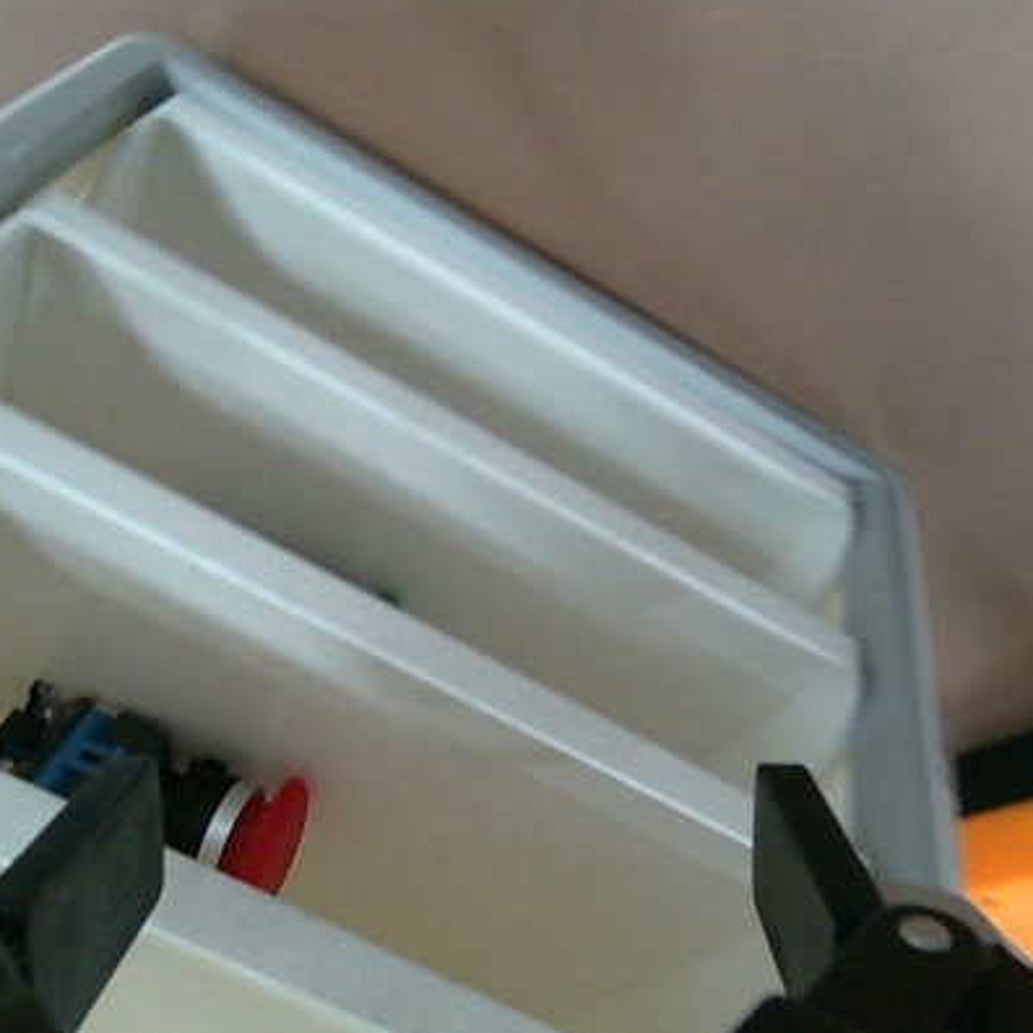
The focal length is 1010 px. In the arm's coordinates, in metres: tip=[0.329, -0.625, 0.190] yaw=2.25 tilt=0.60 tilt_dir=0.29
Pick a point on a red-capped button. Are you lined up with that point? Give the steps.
Red-capped button: pixel (248, 823)
Spot straight below the gripper: (642, 265)
Gap right in the picture ≈ -0.069 m
Gap up in the picture ≈ -0.078 m
Picture right, in the arm's axes = (cos(yaw), sin(yaw)) = (cos(2.25), sin(2.25)) = (-0.628, 0.778)
Picture up, in the arm's axes = (-sin(yaw), cos(yaw)) = (-0.778, -0.628)
Move = gap right * picture right + gap up * picture up = -0.069 * (-0.628, 0.778) + (-0.078) * (-0.778, -0.628) = (0.104, -0.005) m
Target = tip + move = (0.329, -0.625) + (0.104, -0.005) = (0.433, -0.630) m
Length of the move = sqrt(0.104^2 + (-0.005)^2) = 0.104 m
Lined up (within 0.02 m)? 0.104 >= 0.02, so no
